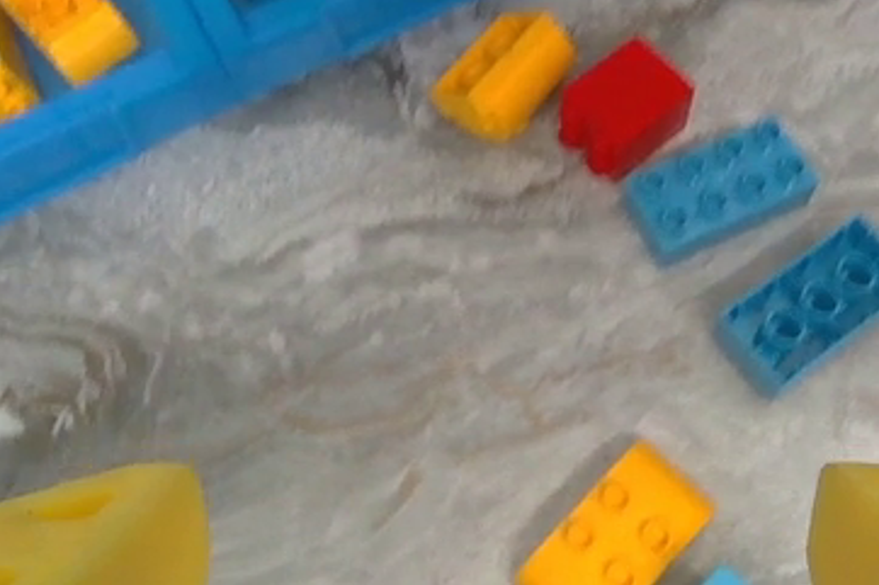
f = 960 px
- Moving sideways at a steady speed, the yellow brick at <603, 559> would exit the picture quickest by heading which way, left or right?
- right
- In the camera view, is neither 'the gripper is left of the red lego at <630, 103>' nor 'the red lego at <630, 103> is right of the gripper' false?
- yes
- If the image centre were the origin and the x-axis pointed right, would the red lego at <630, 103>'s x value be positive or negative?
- positive
